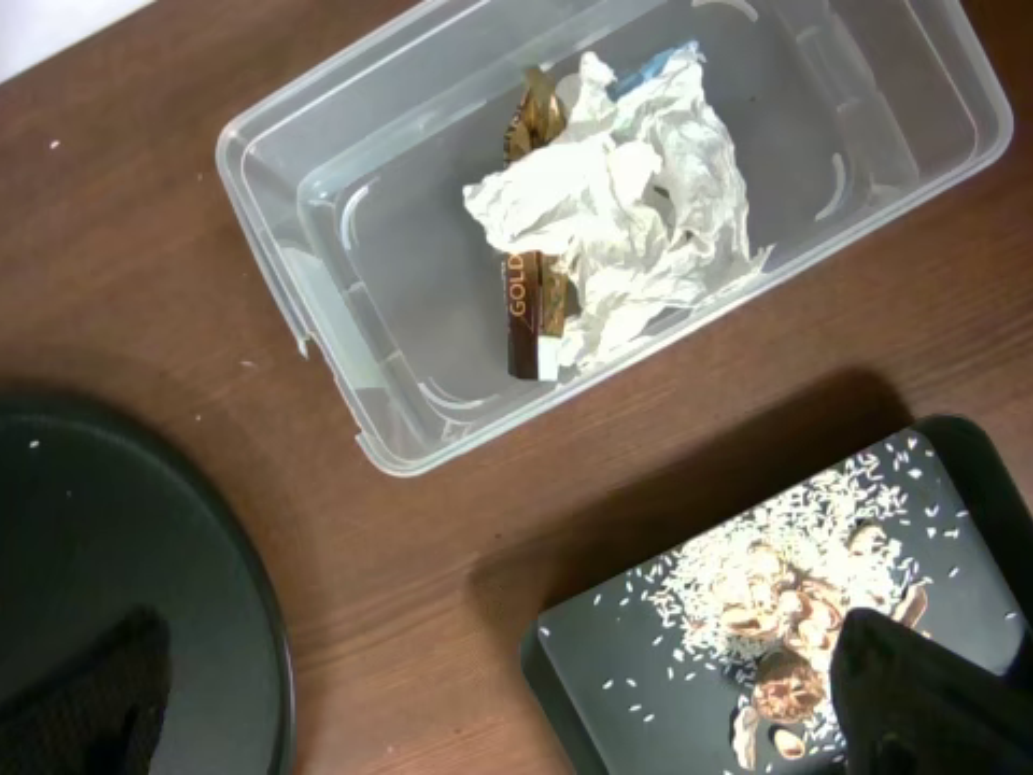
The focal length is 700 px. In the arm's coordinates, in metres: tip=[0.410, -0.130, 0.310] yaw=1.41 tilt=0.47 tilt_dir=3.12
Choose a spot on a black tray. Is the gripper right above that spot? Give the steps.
Black tray: pixel (1003, 616)
Going straight down, the gripper lands at: (537, 467)
Gap right in the picture ≈ 0.260 m
Gap up in the picture ≈ -0.078 m
Picture right, in the arm's axes = (cos(yaw), sin(yaw)) = (cos(1.41), sin(1.41)) = (0.160, 0.987)
Picture up, in the arm's axes = (-sin(yaw), cos(yaw)) = (-0.987, 0.160)
Move = gap right · picture right + gap up · picture up = 0.260 · (0.160, 0.987) + (-0.078) · (-0.987, 0.160) = (0.119, 0.244) m
New position = tip + move = (0.410, -0.130) + (0.119, 0.244) = (0.529, 0.114) m
Length of the move = √(0.119² + 0.244²) = 0.271 m
Lined up (within 0.02 m)? 0.271 ≥ 0.02, so no
